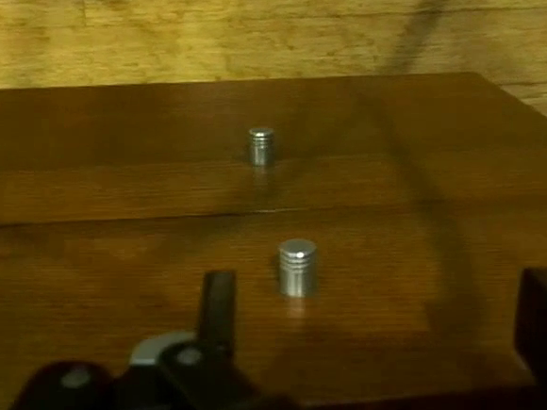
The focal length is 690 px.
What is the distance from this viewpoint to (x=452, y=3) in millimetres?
1321

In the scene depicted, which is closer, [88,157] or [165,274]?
[165,274]

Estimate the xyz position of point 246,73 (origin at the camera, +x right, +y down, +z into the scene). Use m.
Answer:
(-0.052, -0.247, 1.307)

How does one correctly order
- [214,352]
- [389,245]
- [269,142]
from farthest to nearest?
1. [269,142]
2. [389,245]
3. [214,352]

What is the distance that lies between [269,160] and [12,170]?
0.128 meters

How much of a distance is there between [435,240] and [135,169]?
6.09 inches

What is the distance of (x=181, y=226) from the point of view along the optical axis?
278 millimetres

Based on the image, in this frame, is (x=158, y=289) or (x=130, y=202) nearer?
(x=158, y=289)

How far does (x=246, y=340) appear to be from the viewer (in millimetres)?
203

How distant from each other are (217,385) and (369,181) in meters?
0.222

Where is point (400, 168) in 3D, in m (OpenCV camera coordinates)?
(0.061, -0.018, 0.338)

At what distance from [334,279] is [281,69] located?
3.654ft

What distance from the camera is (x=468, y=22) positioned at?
1.341 m

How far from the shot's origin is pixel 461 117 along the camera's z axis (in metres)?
0.418

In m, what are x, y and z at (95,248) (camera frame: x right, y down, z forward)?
(-0.068, 0.017, 0.260)

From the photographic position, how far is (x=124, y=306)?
221 mm

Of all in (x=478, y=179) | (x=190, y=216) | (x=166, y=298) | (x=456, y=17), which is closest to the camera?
(x=166, y=298)

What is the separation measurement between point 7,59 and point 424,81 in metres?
0.947

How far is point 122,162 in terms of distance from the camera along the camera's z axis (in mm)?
351

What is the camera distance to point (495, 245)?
25.9 centimetres

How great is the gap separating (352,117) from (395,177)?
105 mm

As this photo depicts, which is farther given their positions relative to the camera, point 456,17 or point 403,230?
point 456,17

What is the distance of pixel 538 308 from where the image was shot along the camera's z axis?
156 millimetres
